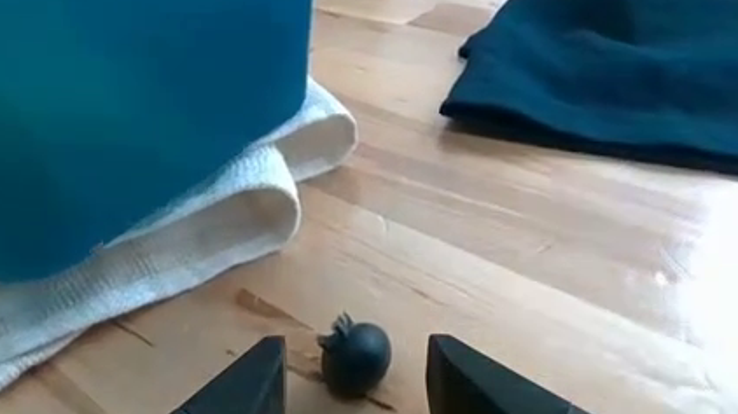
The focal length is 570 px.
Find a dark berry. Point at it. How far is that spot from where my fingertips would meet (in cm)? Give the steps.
Where the fingertips would meet: pixel (366, 358), depth ≈ 10.9 cm
Dark berry: pixel (355, 353), depth ≈ 11.5 cm
Forward = object depth - fingertip depth = 11.5 - 10.9 = 0.6 cm
Right of the fingertips ≈ -0.2 cm
Down from the fingertips ≈ 0.0 cm
Straight-line distance = √(forward² + right² + down²) = √(0.6² + (-0.2)² + 0.0²) = 0.6 cm
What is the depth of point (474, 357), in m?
0.09
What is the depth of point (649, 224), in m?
0.15
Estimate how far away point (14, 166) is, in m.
0.10
